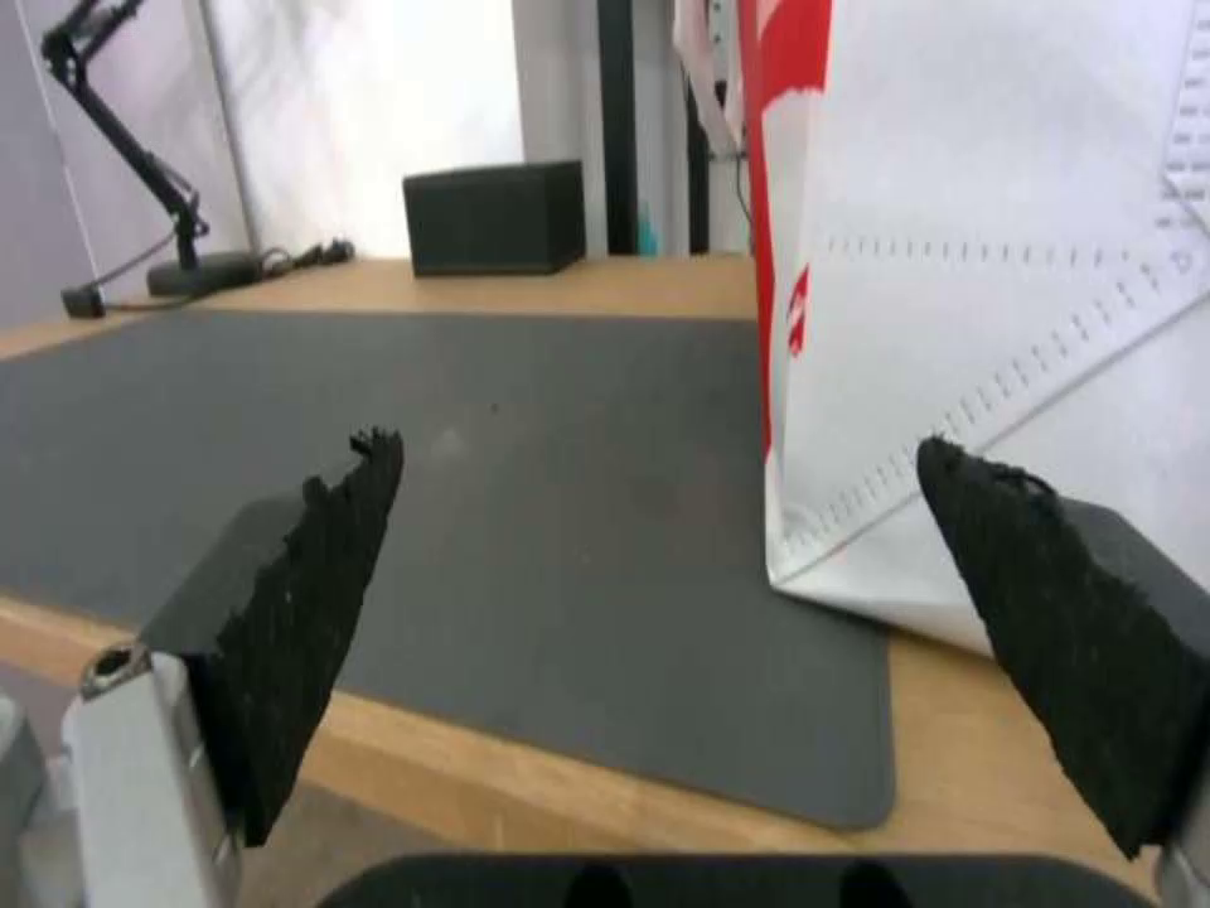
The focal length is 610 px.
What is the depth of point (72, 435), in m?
0.451
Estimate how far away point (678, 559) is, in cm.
27.4
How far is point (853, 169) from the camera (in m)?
0.202
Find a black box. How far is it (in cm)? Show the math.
Position in the image: (485, 218)
Edges: (408, 228), (583, 215)
Apparent size = √((583 - 408)² + (228 - 215)²) = 175 px
Physical size ≈ 22.9 cm
Depth = focal length × physical size / apparent size = 610 × 22.9 / 175 = 79.8 cm
